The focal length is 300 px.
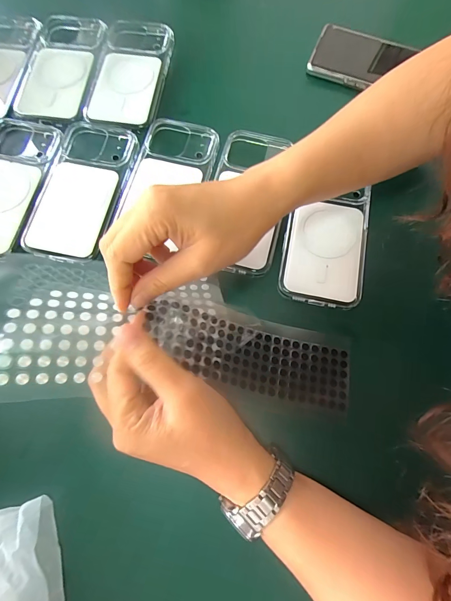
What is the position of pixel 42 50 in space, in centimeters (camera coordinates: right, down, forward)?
(-21.0, -28.7, 34.6)

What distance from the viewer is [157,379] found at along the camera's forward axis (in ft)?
0.60

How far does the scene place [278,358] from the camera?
0.25 metres

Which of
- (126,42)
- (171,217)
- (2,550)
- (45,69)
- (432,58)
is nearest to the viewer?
(171,217)

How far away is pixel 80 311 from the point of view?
213mm

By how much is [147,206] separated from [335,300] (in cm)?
17.6

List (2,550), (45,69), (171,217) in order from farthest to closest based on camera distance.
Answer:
(45,69) > (2,550) > (171,217)

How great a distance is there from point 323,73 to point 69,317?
1.224 ft

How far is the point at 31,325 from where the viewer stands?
0.643 feet

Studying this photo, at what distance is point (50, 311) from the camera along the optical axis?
20.6 centimetres

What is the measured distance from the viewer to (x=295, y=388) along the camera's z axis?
0.25 metres

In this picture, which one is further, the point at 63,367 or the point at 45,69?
the point at 45,69

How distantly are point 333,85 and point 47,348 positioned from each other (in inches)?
15.85

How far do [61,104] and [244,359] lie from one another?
33.4 centimetres

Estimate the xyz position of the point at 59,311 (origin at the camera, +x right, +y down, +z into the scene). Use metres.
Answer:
(-0.115, 0.007, 0.208)

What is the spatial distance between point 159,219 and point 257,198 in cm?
6.4

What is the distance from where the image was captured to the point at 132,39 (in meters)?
0.37

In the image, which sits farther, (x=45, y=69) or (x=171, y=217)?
(x=45, y=69)

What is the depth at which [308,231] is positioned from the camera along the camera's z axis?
282mm

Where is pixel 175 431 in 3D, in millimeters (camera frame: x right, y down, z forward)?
(-30, 77, 179)

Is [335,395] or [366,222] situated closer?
[335,395]

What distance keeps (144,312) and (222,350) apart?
0.222ft

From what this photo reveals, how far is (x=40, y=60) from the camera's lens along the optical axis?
341mm
